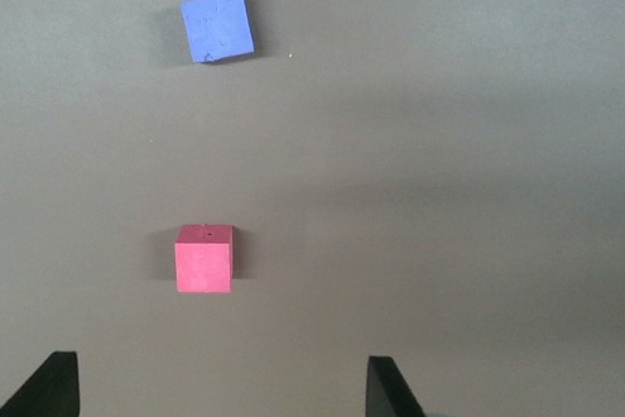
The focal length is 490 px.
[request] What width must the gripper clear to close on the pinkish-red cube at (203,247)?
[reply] Approx. 6.1 cm.
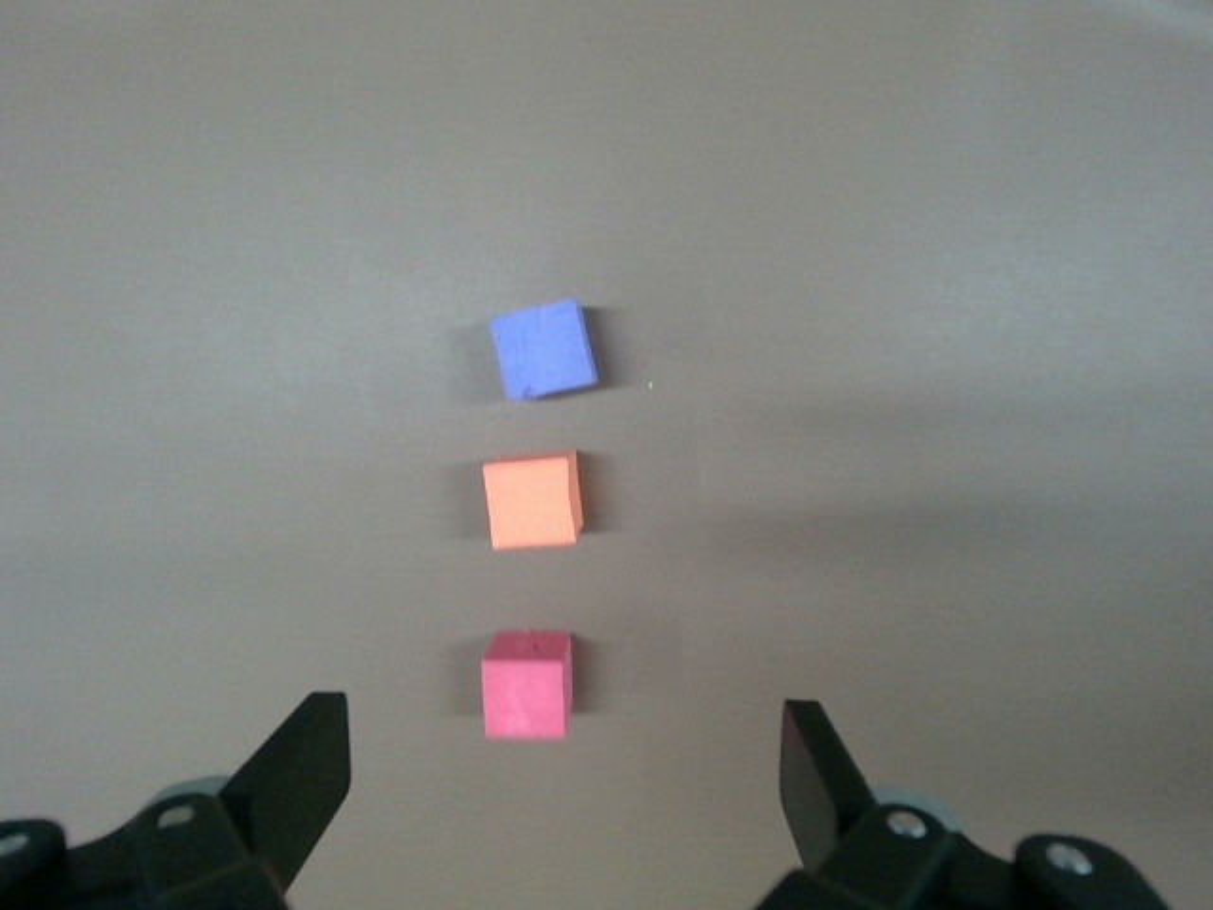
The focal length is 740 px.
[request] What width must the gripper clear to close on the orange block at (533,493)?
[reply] Approx. 6.5 cm.
